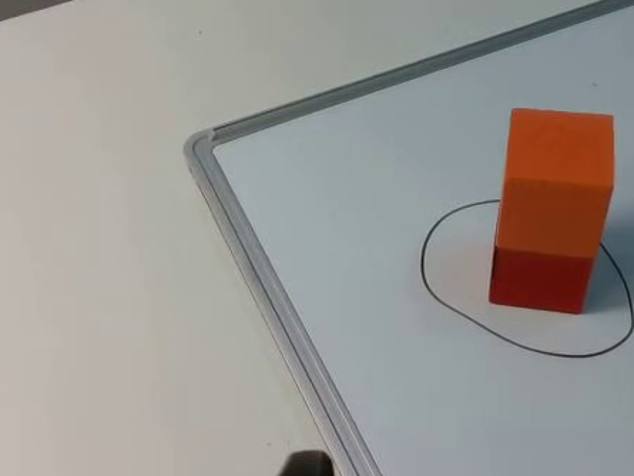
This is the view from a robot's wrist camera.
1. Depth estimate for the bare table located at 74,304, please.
51.1 centimetres.
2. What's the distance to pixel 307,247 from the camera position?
51.6 centimetres.
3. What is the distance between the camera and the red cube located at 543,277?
44.4 centimetres.
